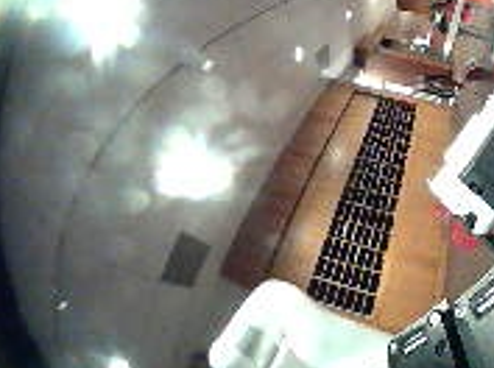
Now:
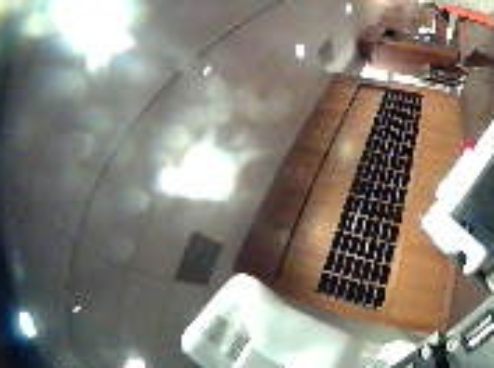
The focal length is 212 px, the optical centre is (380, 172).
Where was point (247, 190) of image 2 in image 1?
[239, 192]
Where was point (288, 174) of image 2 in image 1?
[280, 177]
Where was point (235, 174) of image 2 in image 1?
[232, 174]
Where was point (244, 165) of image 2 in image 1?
[240, 166]
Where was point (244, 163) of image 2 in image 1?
[240, 163]
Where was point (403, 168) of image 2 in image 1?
[395, 177]
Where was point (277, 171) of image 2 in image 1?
[269, 174]
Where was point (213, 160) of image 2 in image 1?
[206, 159]
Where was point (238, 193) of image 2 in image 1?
[232, 195]
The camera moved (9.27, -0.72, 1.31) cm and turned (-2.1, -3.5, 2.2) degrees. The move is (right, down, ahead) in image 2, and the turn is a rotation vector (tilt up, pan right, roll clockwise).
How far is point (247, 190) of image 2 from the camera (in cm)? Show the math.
In image 1: (239, 192)
Lens distortion: too large to triangulate
Estimated depth ≈ 280.0 cm
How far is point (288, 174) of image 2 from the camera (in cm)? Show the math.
In image 1: (280, 177)
Lens distortion: too large to triangulate
Estimated depth ≈ 345.4 cm
